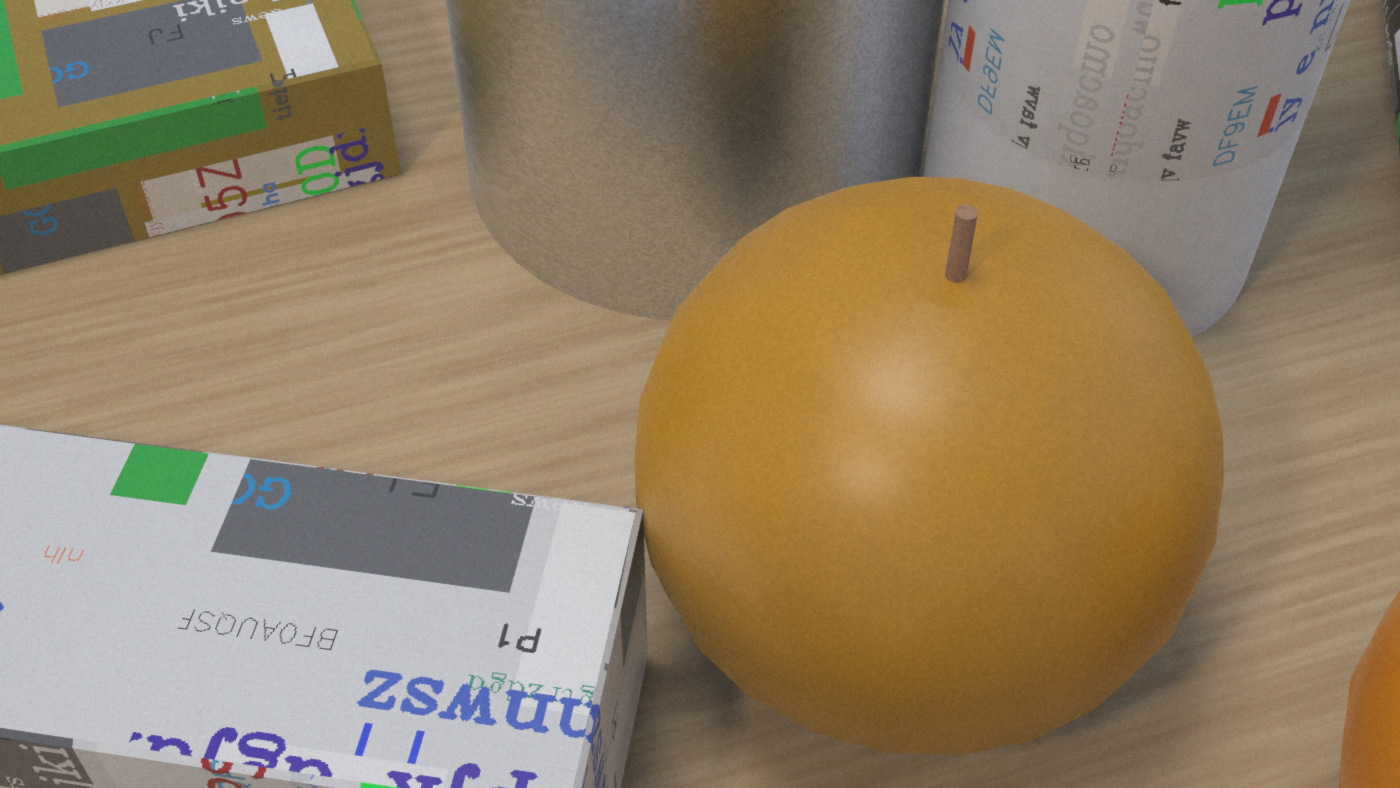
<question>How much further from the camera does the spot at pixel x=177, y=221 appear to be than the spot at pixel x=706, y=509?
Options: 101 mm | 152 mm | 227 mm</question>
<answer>101 mm</answer>
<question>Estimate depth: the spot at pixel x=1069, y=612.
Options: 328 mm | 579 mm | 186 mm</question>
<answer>186 mm</answer>
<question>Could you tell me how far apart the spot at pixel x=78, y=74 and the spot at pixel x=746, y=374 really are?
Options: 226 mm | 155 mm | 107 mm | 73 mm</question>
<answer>155 mm</answer>
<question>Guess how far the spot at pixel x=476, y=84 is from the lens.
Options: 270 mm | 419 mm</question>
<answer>270 mm</answer>
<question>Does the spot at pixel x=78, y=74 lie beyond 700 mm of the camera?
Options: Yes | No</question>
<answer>No</answer>
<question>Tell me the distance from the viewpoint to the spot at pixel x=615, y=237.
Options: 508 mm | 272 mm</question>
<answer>272 mm</answer>
